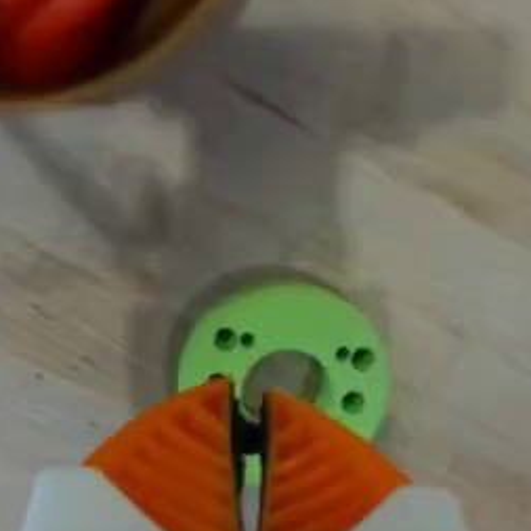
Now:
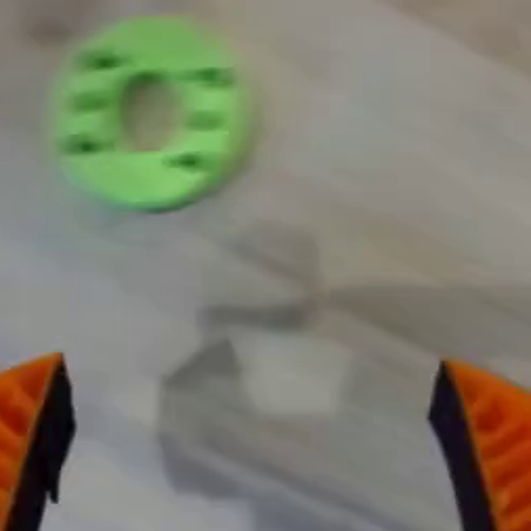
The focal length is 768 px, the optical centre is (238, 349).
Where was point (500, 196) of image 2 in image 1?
out of view
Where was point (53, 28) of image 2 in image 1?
[157, 273]
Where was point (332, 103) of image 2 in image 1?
[477, 360]
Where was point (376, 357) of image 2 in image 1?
out of view
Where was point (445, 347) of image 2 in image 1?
out of view
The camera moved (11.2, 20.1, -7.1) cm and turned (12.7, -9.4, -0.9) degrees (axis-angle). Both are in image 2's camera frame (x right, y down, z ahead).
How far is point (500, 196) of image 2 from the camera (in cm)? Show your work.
Match in image 1: out of view, so can't triangulate
Depth ≈ 37.7 cm
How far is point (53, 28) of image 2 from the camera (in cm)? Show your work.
Match in image 1: (157, 273)
Lens distortion: small
Without the rotation = (157, 273) rotated by (-12.7, 9.4, 0.9) degrees = (284, 444)
Disparity in y = 444 - 28 = 416 px
Pixels from centre = 444 - 349 = 95 px
Depth = (focal length * move down - pixels from centre * move ahead) / disparity = (768 * 20.1 - 95 * (-7.1)) / 416 = (15436.8 - (-674.5)) / 416 = 16111.3 / 416 = 38.7 cm
